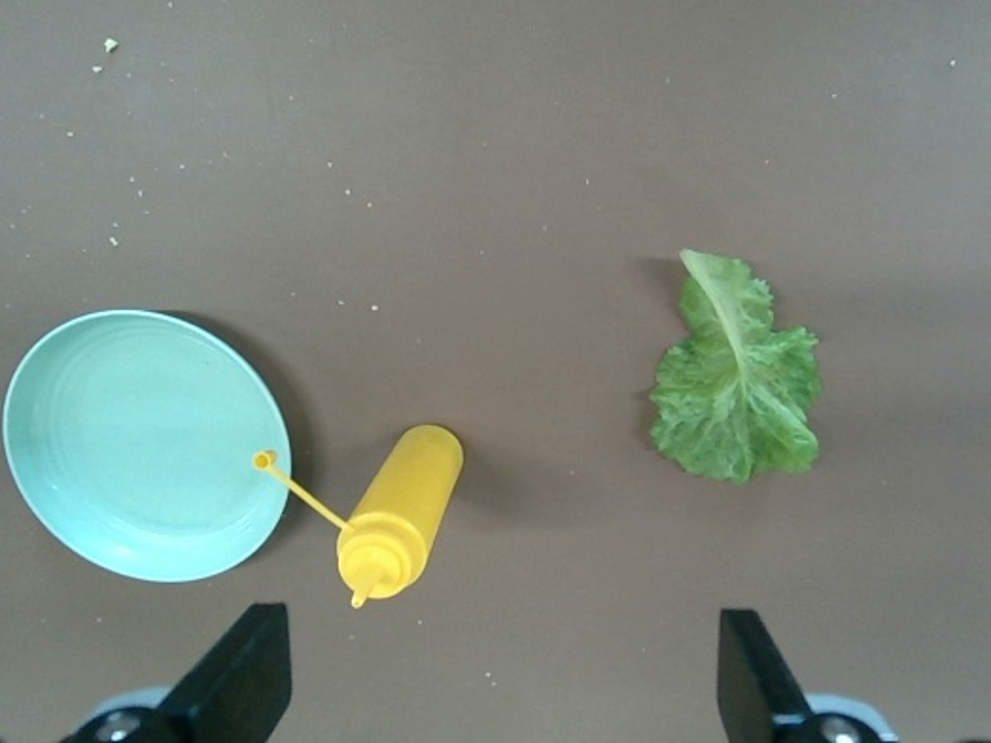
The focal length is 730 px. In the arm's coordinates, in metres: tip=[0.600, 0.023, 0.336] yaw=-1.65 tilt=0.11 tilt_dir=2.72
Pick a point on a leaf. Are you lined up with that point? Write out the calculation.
Leaf: pixel (736, 384)
Where the gripper would land: (557, 335)
Error right in the picture: about 0.118 m
Error up in the picture: about -0.030 m
Picture right, in the arm's axes = (cos(yaw), sin(yaw)) = (cos(-1.65), sin(-1.65)) = (-0.079, -0.997)
Picture up, in the arm's axes = (-sin(yaw), cos(yaw)) = (0.997, -0.079)
Move = error right * picture right + error up * picture up = 0.118 * (-0.079, -0.997) + (-0.030) * (0.997, -0.079) = (-0.039, -0.115) m
Target = tip + move = (0.600, 0.023) + (-0.039, -0.115) = (0.561, -0.092) m
Length of the move = sqrt((-0.039)^2 + (-0.115)^2) = 0.121 m
Lined up (within 0.02 m)? 0.121 >= 0.02, so no
